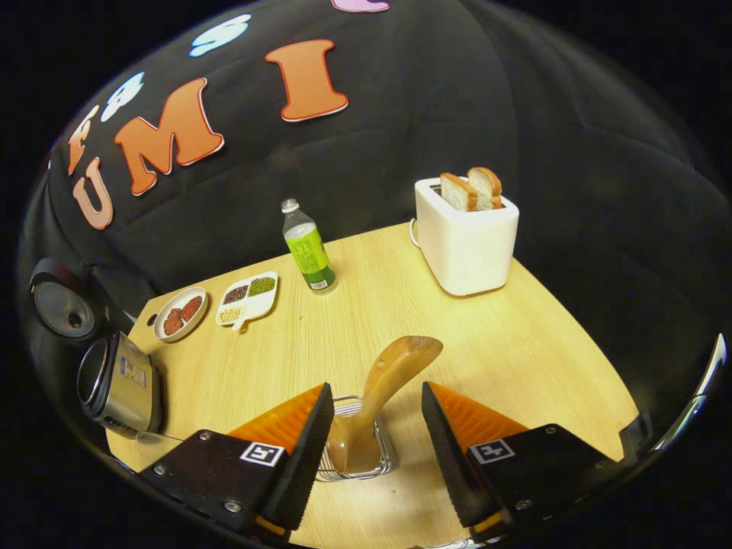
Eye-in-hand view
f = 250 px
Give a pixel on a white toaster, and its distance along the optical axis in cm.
column 467, row 236, 31 centimetres
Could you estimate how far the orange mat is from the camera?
Not in frame
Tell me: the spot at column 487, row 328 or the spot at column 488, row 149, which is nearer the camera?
The spot at column 487, row 328
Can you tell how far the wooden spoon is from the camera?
13 centimetres
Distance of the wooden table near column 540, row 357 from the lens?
25 centimetres
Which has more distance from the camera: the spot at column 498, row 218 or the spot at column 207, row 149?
The spot at column 207, row 149
